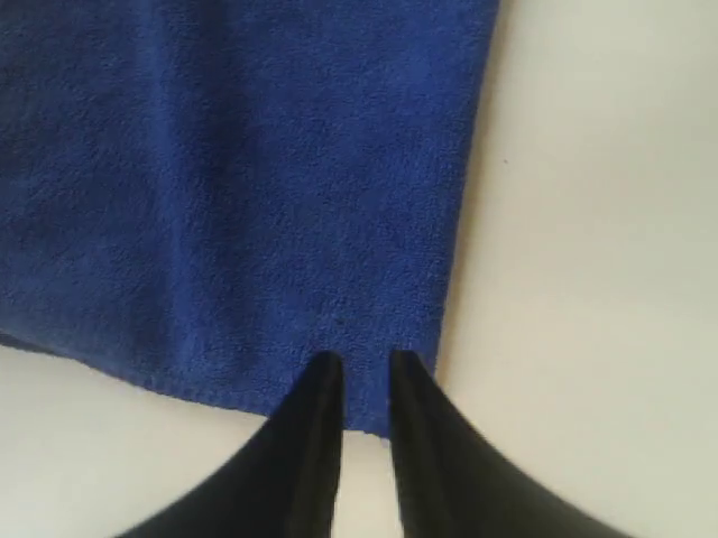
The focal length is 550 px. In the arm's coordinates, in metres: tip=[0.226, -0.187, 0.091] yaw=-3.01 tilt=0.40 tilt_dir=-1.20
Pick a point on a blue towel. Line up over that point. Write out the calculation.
Blue towel: at (232, 173)
Where the gripper would land: (381, 342)
Error right in the image ≈ -0.053 m
Error up in the image ≈ 0.058 m
Image right, in the arm's axes = (cos(yaw), sin(yaw)) = (cos(-3.01), sin(-3.01)) = (-0.991, -0.131)
Image up, in the arm's axes = (-sin(yaw), cos(yaw)) = (0.131, -0.991)
Move = error right × image right + error up × image up = -0.053 × (-0.991, -0.131) + 0.058 × (0.131, -0.991) = (0.060, -0.051) m
Target = tip + move = (0.226, -0.187) + (0.060, -0.051) = (0.286, -0.238) m
Distance to move = √(0.060² + (-0.051)²) = 0.079 m
Lined up to begin with (within 0.02 m)? 0.079 ≥ 0.02, so no
